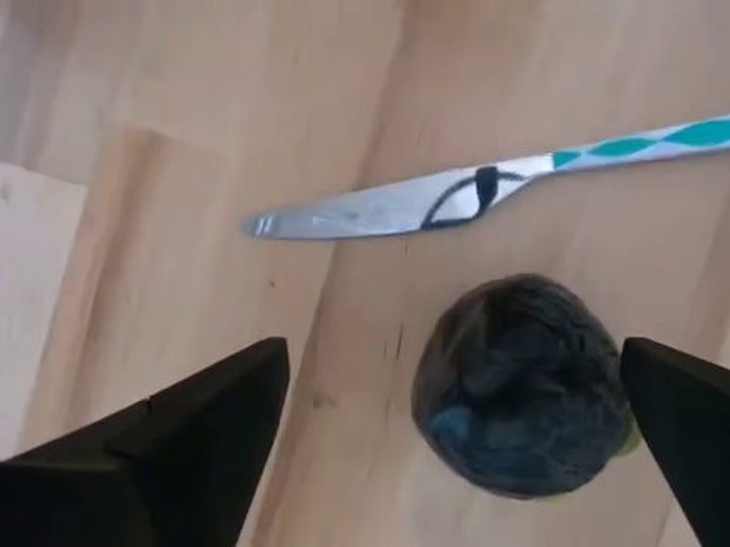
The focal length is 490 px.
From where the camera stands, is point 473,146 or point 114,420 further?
point 473,146

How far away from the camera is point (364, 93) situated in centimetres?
17.4

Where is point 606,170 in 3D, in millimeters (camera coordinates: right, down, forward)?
(83, -36, 163)

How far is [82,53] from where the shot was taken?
0.19m

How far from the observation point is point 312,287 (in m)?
0.18

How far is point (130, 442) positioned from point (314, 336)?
0.11 meters

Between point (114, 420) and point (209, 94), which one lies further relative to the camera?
point (209, 94)

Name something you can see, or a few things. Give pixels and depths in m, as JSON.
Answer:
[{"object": "dark fruit", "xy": [522, 385], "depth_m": 0.116}, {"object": "knife", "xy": [563, 167], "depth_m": 0.160}]

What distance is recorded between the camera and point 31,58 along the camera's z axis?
190 millimetres

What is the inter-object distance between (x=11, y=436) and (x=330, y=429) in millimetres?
118

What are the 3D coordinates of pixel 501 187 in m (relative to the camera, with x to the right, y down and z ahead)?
(0.047, -0.029, 0.166)

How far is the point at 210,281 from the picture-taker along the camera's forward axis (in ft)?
0.60

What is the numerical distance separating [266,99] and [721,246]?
167mm

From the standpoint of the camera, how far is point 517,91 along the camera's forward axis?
0.17 m

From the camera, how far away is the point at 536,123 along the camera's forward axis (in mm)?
166

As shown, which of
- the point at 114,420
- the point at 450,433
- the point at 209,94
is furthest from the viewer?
the point at 209,94

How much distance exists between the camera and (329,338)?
17.6cm
